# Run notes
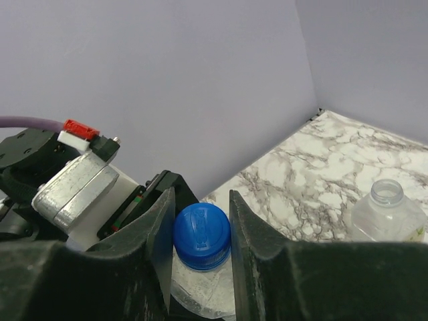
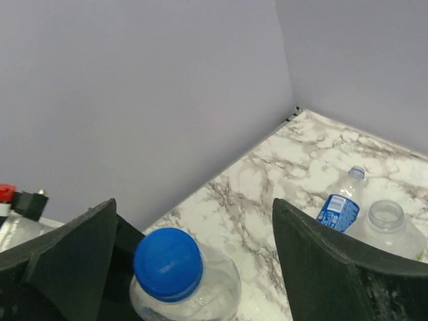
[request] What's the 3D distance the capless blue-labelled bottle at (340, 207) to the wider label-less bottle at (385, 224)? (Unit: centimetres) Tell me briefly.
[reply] Roughly 21.9 centimeters in a straight line.
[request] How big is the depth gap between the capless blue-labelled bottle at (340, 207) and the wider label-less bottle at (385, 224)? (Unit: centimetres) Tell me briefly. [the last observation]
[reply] Depth difference is 21.6 centimeters.
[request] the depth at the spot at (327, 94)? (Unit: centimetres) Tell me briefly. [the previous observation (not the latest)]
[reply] Somewhere near 82.8 centimeters.
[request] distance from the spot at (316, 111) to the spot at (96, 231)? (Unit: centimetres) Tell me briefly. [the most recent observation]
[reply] Straight line: 83.8 centimeters.
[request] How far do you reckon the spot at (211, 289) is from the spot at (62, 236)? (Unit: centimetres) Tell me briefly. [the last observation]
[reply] Close to 10.9 centimeters.
